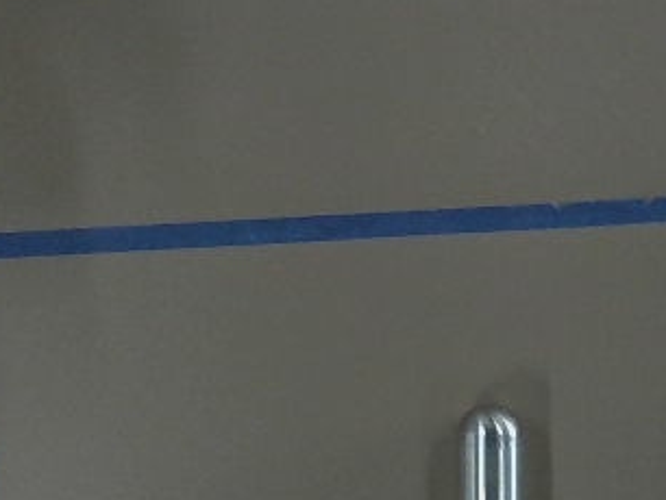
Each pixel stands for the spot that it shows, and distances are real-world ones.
**Any idea how far the point at (223, 268) is from the point at (249, 96)?**
approx. 6.5 cm

**Guess how far the point at (249, 96) is from the lens.**
approx. 37.7 cm

**Estimate the distance between the camera and the point at (149, 92).**
approx. 37.9 cm

**How far off is the point at (499, 159) from the point at (149, 92)?**
approx. 13.1 cm

**Let me know the depth of the point at (466, 48).**
approx. 37.2 cm

**What's the range from the camera to the point at (499, 159)?**
approx. 37.5 cm

